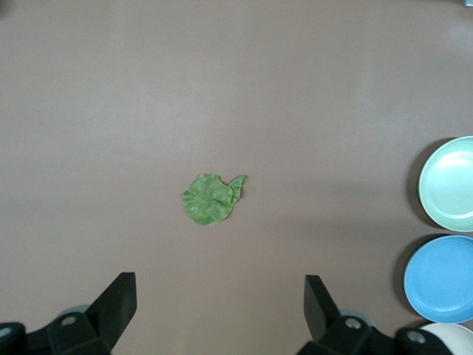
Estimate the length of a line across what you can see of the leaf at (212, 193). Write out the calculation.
True size ≈ 9.8 cm
Edge pixels: (194, 182), (232, 206)
Size in the image = √((232 - 194)² + (206 - 182)²) = 45 px
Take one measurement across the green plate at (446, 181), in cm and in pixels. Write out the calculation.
True size ≈ 17.6 cm
Edge pixels: (446, 143), (446, 228)
Size in the image = 228 - 143 = 85 px
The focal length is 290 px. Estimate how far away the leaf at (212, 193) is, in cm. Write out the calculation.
Depth = focal length · true size / size in the image = 290 · 9.8 / 45 = 63.2 cm
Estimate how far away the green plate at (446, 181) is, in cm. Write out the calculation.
Depth = focal length · true size / size in the image = 290 · 17.6 / 85 = 60.0 cm
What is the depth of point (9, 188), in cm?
63.7
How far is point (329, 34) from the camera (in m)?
0.58
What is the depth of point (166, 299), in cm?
65.7
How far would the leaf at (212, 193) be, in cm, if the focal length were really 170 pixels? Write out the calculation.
Depth = focal length · true size / size in the image = 170 · 9.8 / 45 = 37.0 cm
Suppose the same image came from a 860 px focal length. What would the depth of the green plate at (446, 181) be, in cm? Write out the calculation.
Depth = focal length · true size / size in the image = 860 · 17.6 / 85 = 178.1 cm
